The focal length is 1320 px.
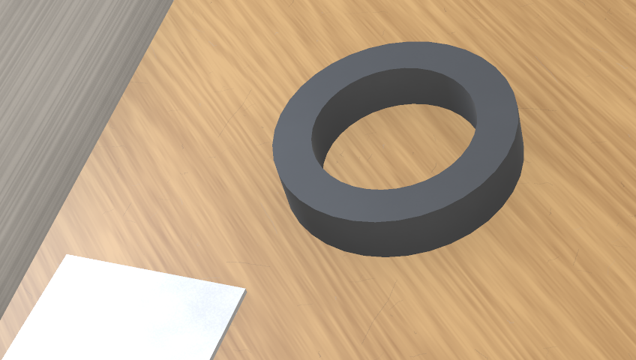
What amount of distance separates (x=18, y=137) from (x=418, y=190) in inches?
7.30

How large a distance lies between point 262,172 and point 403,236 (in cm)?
9.4

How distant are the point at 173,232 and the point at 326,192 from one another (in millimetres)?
83

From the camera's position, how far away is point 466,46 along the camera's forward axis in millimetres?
659

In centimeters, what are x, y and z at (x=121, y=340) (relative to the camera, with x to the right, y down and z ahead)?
(-8.5, 7.0, 57.7)

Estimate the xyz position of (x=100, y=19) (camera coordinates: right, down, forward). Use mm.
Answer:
(-109, -80, 665)

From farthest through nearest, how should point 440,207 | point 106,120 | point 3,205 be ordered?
point 106,120, point 3,205, point 440,207

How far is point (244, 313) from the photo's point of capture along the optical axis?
1.891 ft

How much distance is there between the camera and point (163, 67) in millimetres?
700

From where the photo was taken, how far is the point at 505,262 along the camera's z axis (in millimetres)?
564

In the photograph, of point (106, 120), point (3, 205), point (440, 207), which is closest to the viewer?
point (440, 207)

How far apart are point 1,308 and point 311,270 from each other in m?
0.144

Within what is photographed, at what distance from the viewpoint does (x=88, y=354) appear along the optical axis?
576mm

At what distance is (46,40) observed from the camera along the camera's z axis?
621mm

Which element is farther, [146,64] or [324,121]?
[146,64]

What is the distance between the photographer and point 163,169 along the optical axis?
0.648 m

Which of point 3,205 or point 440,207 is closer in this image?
point 440,207

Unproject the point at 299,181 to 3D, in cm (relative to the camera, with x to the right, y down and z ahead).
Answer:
(-0.8, 0.1, 58.9)

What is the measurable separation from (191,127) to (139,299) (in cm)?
10.9

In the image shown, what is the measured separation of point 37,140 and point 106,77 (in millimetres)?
67

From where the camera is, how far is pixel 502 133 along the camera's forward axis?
581mm

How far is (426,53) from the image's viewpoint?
626 millimetres
